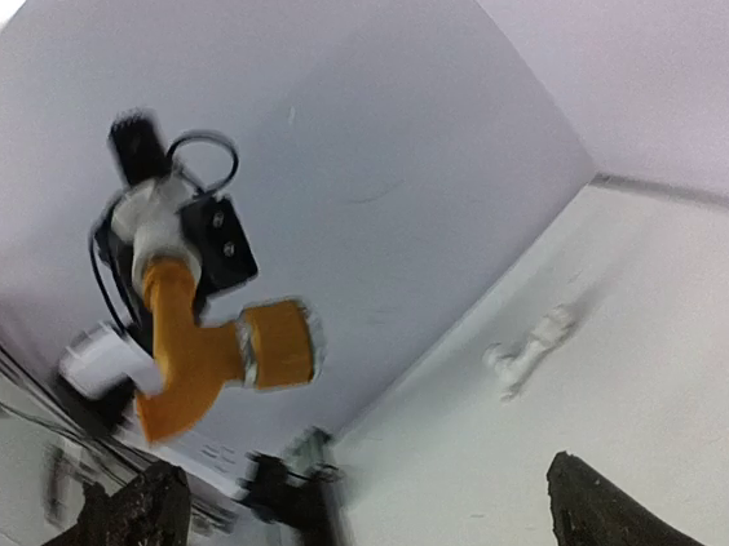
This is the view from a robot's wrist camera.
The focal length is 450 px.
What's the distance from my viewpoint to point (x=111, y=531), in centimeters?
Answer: 6.3cm
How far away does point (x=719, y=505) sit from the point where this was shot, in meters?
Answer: 0.263m
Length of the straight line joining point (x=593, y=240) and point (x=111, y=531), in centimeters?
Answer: 71.3cm
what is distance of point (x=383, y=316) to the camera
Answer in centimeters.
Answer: 77.6cm
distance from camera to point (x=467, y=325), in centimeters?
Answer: 78.2cm
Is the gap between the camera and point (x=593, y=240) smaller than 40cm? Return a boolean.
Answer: false
